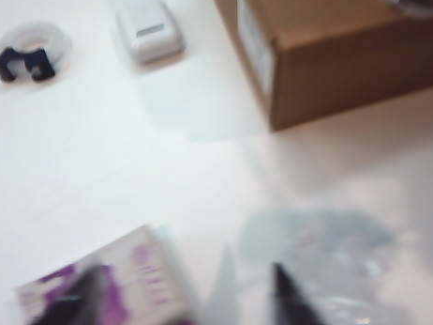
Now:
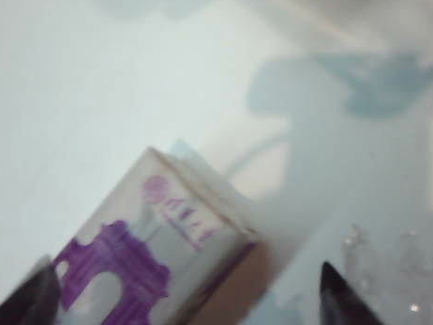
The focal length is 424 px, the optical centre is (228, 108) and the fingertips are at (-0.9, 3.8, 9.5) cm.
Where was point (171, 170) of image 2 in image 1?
[155, 247]
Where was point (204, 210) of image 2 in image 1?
[170, 284]
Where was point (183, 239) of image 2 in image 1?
[146, 296]
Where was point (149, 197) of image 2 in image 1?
[134, 259]
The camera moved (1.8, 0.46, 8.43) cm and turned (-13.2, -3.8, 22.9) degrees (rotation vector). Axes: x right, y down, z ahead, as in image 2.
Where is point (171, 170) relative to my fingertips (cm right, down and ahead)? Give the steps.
In image 1: (155, 247)
Lens distortion: small
Corrected for the turn = (155, 247) rotated by (13.2, 3.8, -22.9) degrees = (224, 157)
Shift in x = 224 - 171 = 53 px
Pixels from centre = 224 - 228 = -4 px
Depth = (focal length · move right - pixels from centre · move ahead) / shift = (424 · 1.8 - (-4) · 8.43) / 53 = (763.2 - (-33.72)) / 53 = 796.92 / 53 = 15.0 cm
Right of the camera = (x - centre x) · depth / focal length = (171 - 228) · 15.0 / 424 = -2.0 cm
Down from the camera = (y - centre y) · depth / focal length = (170 - 108) · 15.0 / 424 = 2.2 cm
From the fingertips = (right, down, depth) - fingertips = (-2.0, 2.2, 15.0) - (-0.9, 3.8, 9.5) = (-1.1, -1.6, 5.5) cm
Would closing now pinch that exact spot? no
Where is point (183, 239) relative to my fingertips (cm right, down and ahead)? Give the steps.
In image 1: (146, 296)
Lens distortion: small
Corrected for the turn = (146, 296) rotated by (13.2, 3.8, -22.9) degrees = (234, 200)
Shift in x = 234 - 183 = 51 px
Pixels from centre = 234 - 228 = 6 px
Depth = (focal length · move right - pixels from centre · move ahead) / shift = (424 · 1.8 - 6 · 8.43) / 51 = (763.2 - 50.58) / 51 = 712.62 / 51 = 14.0 cm
Right of the camera = (x - centre x) · depth / focal length = (183 - 228) · 14.0 / 424 = -1.5 cm
Down from the camera = (y - centre y) · depth / focal length = (239 - 108) · 14.0 / 424 = 4.3 cm
From the fingertips = (right, down, depth) - fingertips = (-1.5, 4.3, 14.0) - (-0.9, 3.8, 9.5) = (-0.6, 0.5, 4.5) cm
Would closing now pinch that exact spot? no
